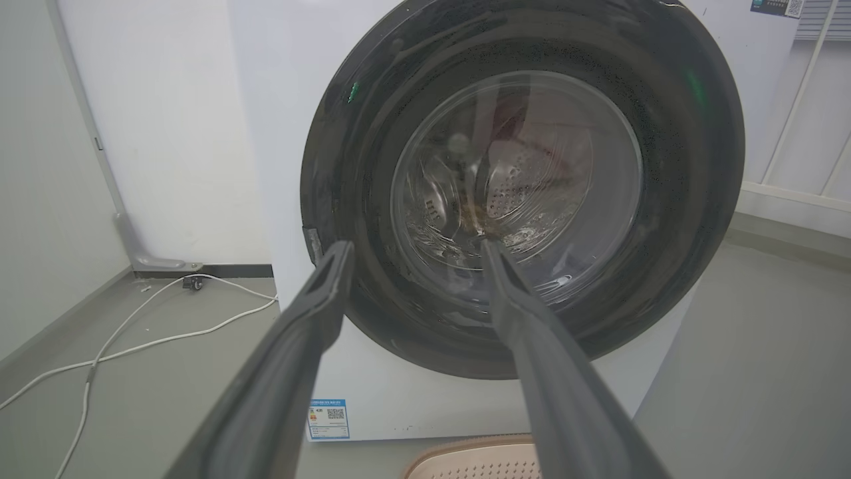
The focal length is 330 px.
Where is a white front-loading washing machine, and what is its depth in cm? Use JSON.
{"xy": [530, 122], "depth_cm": 38.9}
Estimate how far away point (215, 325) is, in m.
0.923
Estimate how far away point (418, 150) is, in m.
0.379
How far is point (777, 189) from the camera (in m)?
1.165
